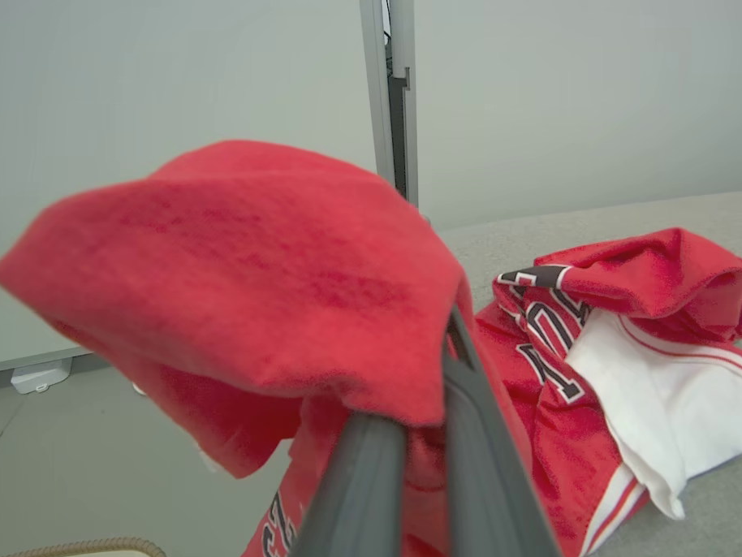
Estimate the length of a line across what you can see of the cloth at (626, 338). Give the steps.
Actual span ≈ 15.1 cm
Edges: (591, 245), (683, 486)
Span in the image = √((683 − 591)² + (486 − 245)²) = 258 px
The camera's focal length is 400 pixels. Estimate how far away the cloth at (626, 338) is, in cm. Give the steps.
Distance from the camera = focal length × actual span ÷ span in the image = 400 × 15.1 ÷ 258 = 23.4 cm
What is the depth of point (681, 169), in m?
0.874
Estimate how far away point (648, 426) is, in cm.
21.8
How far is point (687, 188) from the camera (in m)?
0.913
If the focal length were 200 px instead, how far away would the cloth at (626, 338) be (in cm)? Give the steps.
Distance from the camera = focal length × actual span ÷ span in the image = 200 × 15.1 ÷ 258 = 11.7 cm
